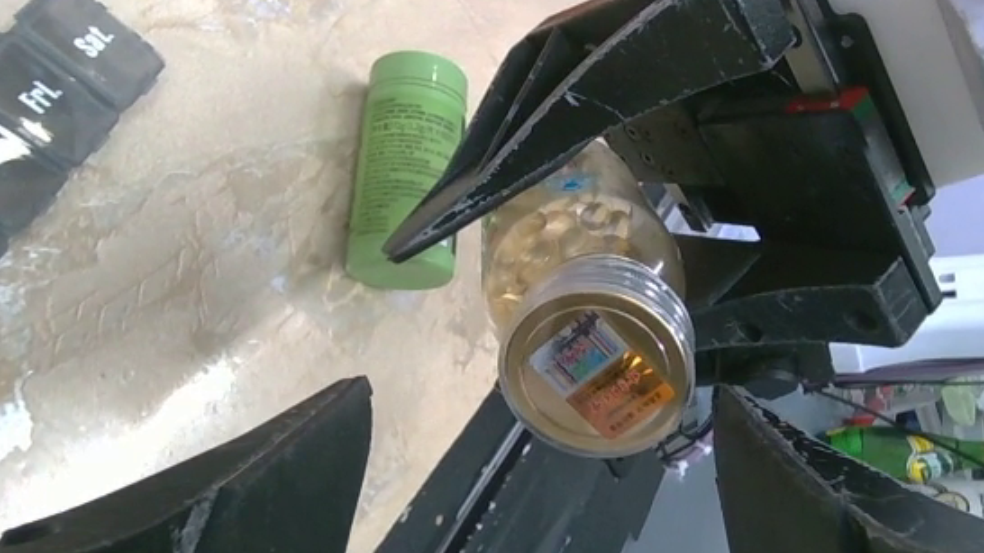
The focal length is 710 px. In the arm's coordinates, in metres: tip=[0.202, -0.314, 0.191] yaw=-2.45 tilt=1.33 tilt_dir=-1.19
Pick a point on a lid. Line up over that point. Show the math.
Lid: at (595, 357)
Spot straight below the gripper: (158, 451)
Gap right in the picture ≈ 0.003 m
Gap up in the picture ≈ 0.007 m
Picture right, in the arm's axes = (cos(yaw), sin(yaw)) = (cos(-2.45), sin(-2.45)) = (-0.770, -0.638)
Picture up, in the arm's axes = (-sin(yaw), cos(yaw)) = (0.638, -0.770)
Move = gap right × picture right + gap up × picture up = 0.003 × (-0.770, -0.638) + 0.007 × (0.638, -0.770) = (0.002, -0.007) m
Target = tip + move = (0.202, -0.314) + (0.002, -0.007) = (0.204, -0.321) m
Distance to move = √(0.002² + (-0.007)²) = 0.007 m
Lined up before the move (within 0.02 m)? 0.007 < 0.02, so yes
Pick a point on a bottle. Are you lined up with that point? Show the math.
Bottle: at (415, 99)
Spot straight below the gripper: (158, 451)
Gap right in the picture ≈ 0.064 m
Gap up in the picture ≈ 0.162 m
Picture right, in the arm's axes = (cos(yaw), sin(yaw)) = (cos(-2.45), sin(-2.45)) = (-0.770, -0.638)
Picture up, in the arm's axes = (-sin(yaw), cos(yaw)) = (0.638, -0.770)
Move = gap right × picture right + gap up × picture up = 0.064 × (-0.770, -0.638) + 0.162 × (0.638, -0.770) = (0.054, -0.166) m
Target = tip + move = (0.202, -0.314) + (0.054, -0.166) = (0.256, -0.480) m
Distance to move = √(0.054² + (-0.166)²) = 0.175 m
Lined up (within 0.02 m)? 0.175 ≥ 0.02, so no
